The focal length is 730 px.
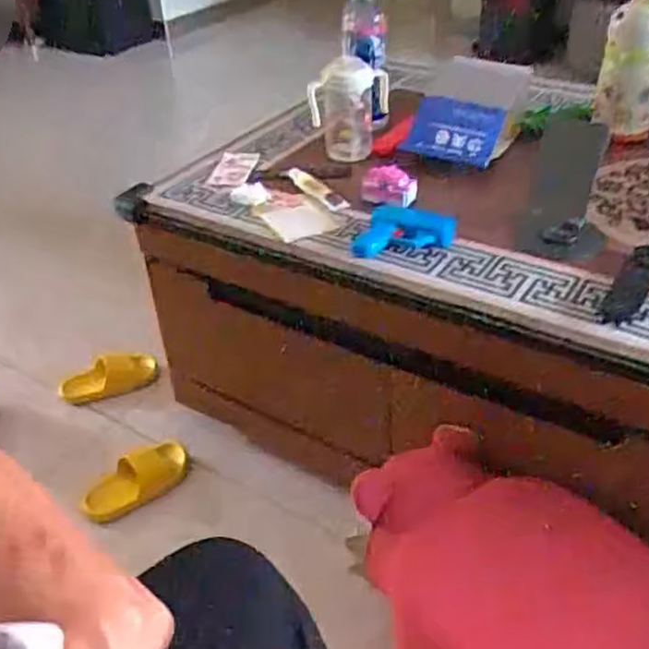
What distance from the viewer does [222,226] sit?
3.091 feet

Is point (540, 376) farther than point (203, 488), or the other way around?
point (203, 488)

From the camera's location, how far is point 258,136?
47.01 inches

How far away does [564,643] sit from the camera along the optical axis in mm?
727

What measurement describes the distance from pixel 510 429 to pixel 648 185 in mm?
431

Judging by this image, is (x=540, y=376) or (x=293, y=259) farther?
(x=293, y=259)

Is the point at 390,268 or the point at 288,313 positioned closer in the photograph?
the point at 390,268

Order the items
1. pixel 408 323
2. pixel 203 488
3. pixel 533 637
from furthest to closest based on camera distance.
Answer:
pixel 203 488 → pixel 408 323 → pixel 533 637

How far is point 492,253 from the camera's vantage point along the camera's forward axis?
33.36 inches

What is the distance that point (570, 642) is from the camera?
72.5 centimetres

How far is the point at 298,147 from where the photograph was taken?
1.121 metres

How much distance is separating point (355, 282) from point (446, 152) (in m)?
0.265

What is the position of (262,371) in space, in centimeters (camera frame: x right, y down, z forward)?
(-8.8, 6.7, 104.0)

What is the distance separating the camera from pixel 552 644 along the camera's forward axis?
73.1 cm

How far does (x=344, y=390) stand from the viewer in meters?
0.976

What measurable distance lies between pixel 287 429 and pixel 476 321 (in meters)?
0.398

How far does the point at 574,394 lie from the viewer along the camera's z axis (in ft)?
2.493

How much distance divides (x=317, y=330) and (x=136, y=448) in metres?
0.456

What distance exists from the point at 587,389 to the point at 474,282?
164mm

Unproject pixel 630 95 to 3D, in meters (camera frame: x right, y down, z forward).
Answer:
(0.425, -0.318, 1.023)

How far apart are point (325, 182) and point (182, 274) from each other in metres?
0.229

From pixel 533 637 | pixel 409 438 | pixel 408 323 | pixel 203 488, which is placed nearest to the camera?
pixel 533 637

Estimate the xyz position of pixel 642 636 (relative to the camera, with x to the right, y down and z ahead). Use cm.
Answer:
(30.9, 30.2, 70.4)
